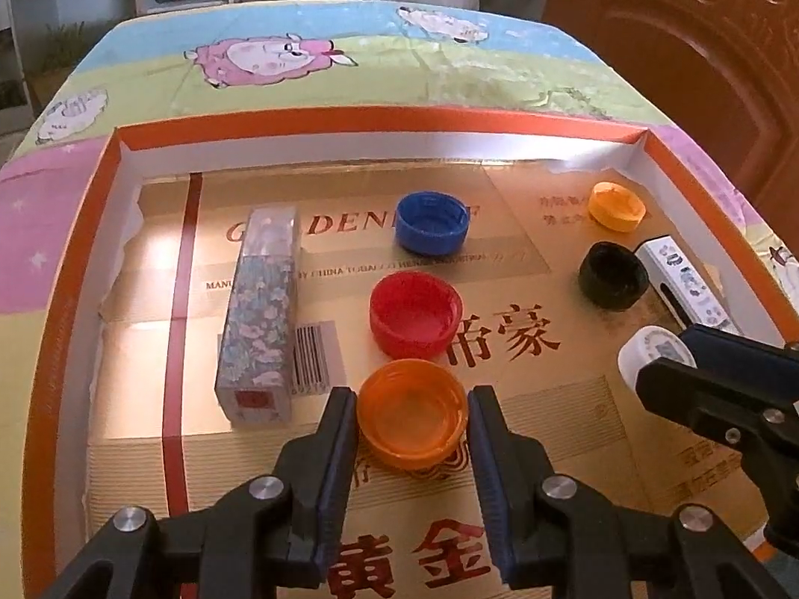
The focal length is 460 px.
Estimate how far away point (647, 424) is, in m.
0.150
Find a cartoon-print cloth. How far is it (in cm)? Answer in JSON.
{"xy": [305, 57], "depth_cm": 31.3}
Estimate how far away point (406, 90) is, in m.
0.293
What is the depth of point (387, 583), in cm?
10.6
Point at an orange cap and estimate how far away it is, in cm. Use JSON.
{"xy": [412, 408], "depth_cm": 12.8}
